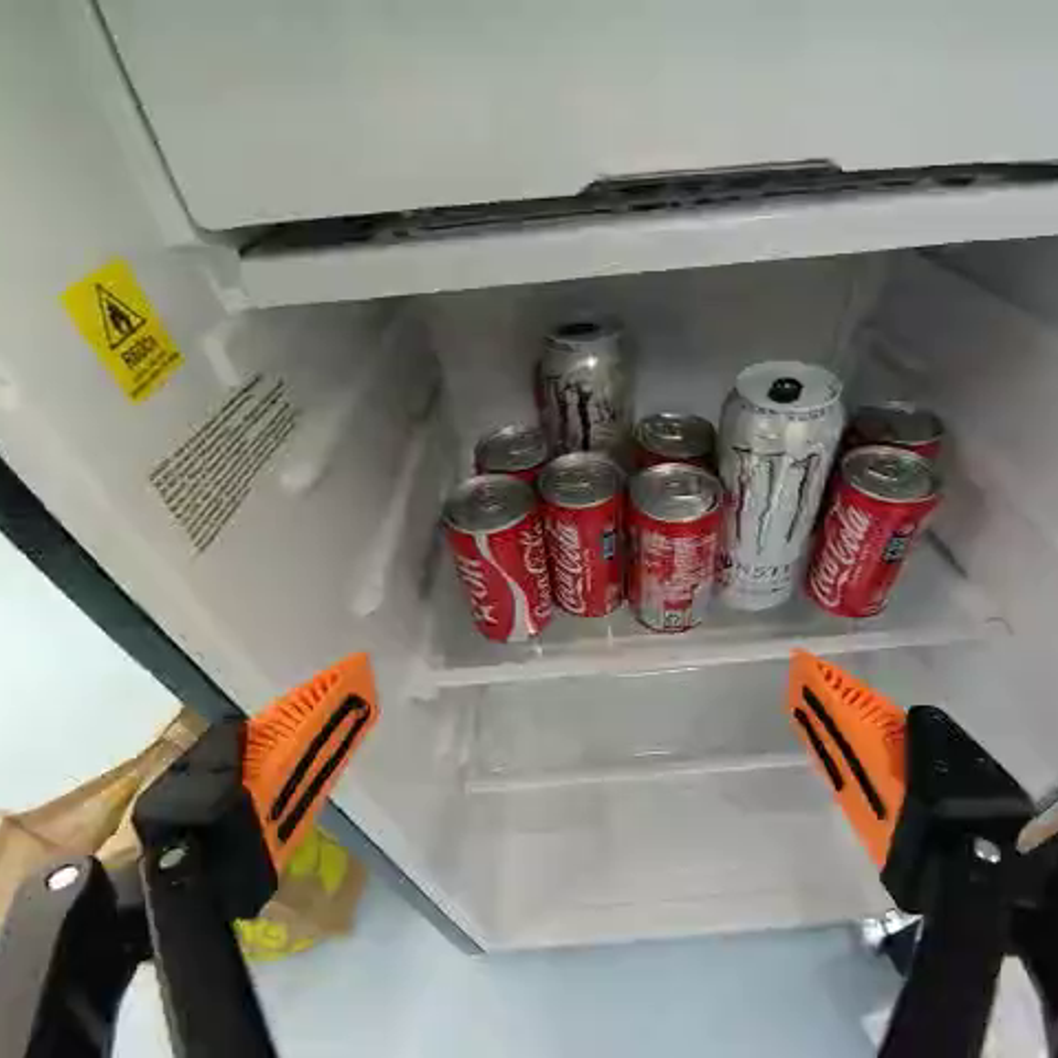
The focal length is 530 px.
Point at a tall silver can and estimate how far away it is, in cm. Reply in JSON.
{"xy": [783, 413], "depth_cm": 26.6}
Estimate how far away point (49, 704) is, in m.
0.818
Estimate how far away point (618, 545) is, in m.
0.329
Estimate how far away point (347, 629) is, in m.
0.272
